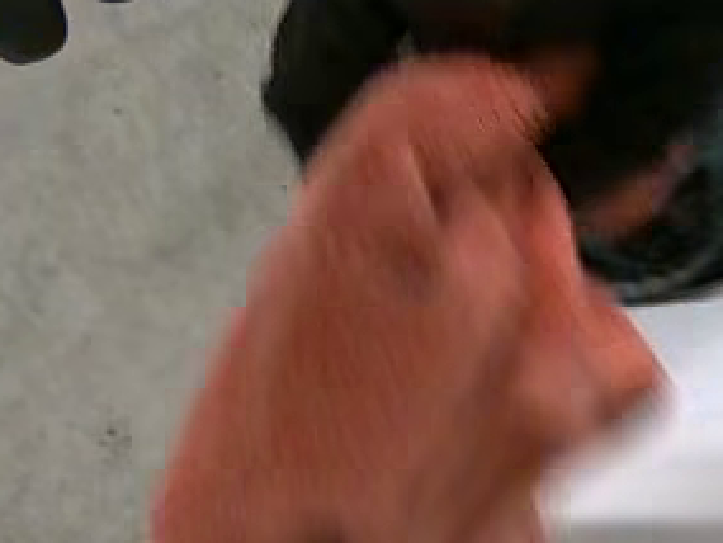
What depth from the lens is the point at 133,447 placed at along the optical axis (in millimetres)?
713

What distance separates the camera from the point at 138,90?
0.761m

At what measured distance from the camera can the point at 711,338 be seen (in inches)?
20.67

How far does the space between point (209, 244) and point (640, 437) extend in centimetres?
41.1

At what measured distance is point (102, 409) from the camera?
2.301 feet

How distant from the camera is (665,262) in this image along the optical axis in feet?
1.912

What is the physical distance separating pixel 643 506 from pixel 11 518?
41.6 cm

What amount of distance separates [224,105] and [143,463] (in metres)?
0.291

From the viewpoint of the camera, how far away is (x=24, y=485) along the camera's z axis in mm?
658

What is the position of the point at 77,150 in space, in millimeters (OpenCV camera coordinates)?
(-202, -86, 722)

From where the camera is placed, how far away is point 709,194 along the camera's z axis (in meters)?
0.534

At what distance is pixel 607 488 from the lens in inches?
17.81

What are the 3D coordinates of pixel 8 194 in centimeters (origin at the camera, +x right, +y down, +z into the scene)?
(-23.7, -5.2, 68.3)

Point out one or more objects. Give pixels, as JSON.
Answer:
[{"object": "towel", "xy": [409, 394]}]

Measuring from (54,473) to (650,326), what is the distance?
39.9 cm
